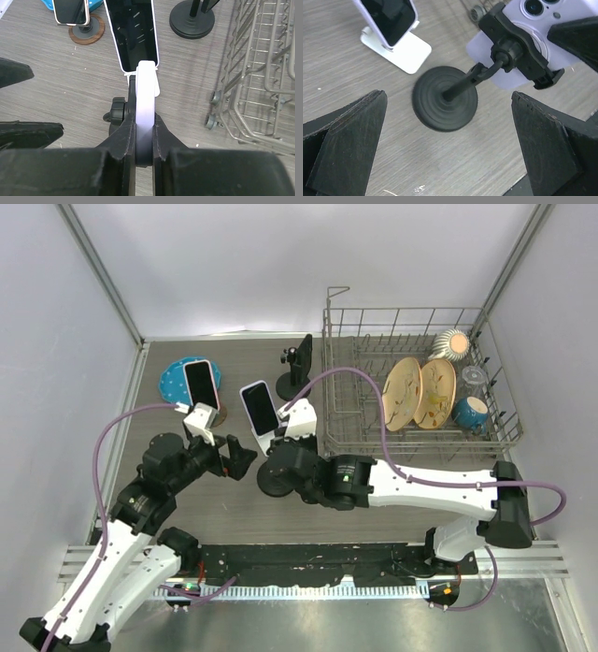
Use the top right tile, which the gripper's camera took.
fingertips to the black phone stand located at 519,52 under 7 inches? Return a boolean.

True

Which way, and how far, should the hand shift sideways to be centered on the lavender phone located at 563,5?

Right: 3.3 inches

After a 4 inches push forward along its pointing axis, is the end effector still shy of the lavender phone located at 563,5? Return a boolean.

False

